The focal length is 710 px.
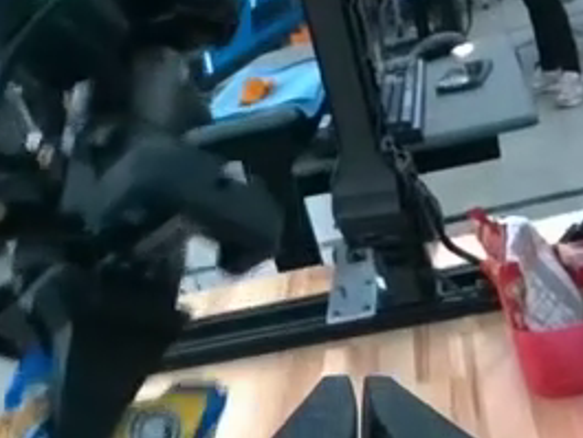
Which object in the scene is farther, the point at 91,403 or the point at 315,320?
the point at 315,320

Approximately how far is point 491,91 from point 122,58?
0.89m

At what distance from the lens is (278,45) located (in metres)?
1.12

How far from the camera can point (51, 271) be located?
265 mm

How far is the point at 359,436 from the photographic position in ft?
0.29

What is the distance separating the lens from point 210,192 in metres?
0.24

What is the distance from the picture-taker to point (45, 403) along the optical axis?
26.4 centimetres

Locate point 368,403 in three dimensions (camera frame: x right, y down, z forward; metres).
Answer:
(0.010, 0.025, 0.093)

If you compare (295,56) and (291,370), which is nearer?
(291,370)

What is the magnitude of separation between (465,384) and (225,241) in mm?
395

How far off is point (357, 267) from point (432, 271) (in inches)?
4.28

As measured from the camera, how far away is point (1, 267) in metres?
4.13

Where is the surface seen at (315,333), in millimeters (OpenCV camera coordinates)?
(24, 115, 707)

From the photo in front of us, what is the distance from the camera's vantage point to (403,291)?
0.69 meters

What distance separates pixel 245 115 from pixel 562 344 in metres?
0.67

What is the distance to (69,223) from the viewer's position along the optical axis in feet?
0.93

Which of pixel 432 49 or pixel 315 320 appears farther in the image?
pixel 432 49

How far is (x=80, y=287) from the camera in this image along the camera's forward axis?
0.26 m

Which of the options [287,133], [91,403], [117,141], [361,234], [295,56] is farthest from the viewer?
[295,56]

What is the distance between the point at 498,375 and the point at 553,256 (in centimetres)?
10.7

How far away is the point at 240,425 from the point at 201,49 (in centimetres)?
36.2

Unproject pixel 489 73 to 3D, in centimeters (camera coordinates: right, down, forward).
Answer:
(32.7, -23.7, 119.8)

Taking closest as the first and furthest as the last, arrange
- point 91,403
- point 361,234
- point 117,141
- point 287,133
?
point 91,403
point 117,141
point 361,234
point 287,133
